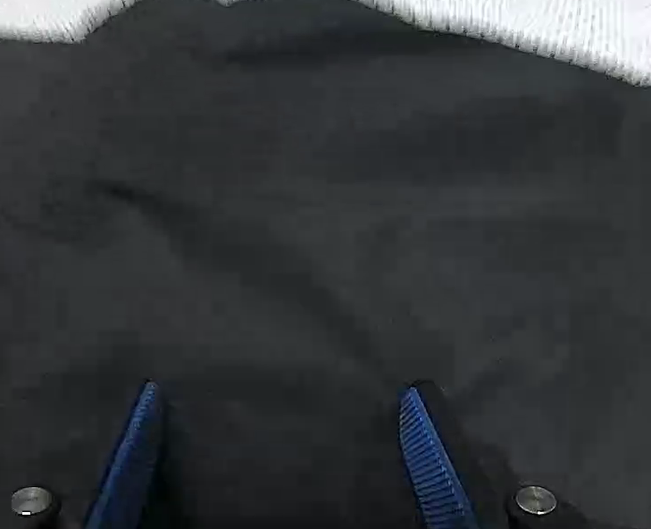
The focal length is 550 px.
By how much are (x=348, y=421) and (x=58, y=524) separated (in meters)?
0.073

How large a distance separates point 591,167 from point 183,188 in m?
0.137

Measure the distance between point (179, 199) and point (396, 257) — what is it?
66 millimetres

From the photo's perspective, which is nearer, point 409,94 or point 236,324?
point 236,324

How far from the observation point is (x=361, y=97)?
0.608ft

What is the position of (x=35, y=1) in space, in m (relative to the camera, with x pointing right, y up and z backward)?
(-0.212, 0.198, -0.335)

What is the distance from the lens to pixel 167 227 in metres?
0.154

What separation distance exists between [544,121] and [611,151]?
28mm

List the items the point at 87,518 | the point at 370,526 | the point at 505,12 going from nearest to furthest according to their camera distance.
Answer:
the point at 87,518
the point at 370,526
the point at 505,12

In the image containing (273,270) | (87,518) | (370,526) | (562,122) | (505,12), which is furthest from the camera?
(505,12)

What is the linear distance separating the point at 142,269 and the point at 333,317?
0.055 m

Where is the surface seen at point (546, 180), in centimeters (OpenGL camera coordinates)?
(7.2, 2.7, -16.8)

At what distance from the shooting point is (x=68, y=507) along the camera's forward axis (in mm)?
74

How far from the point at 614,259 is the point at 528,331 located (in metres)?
0.042

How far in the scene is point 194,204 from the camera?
0.518 feet

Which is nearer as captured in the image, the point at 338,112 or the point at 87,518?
the point at 87,518

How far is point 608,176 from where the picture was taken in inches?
6.75

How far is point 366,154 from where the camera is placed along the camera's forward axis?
0.171 meters

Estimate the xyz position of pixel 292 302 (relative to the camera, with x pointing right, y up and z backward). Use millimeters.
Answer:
(-8, -10, -142)

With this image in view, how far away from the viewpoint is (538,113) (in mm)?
188

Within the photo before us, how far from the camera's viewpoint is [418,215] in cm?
15.7

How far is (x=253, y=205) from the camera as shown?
158mm

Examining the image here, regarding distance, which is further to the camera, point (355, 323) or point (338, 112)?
point (338, 112)
